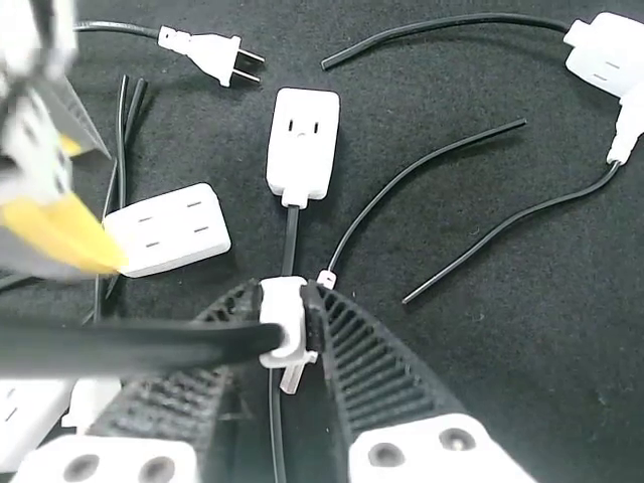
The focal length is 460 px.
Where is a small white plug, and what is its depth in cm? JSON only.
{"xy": [171, 230], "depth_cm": 19.3}
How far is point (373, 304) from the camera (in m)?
0.20
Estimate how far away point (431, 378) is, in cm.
9.2
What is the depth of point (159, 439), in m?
0.08
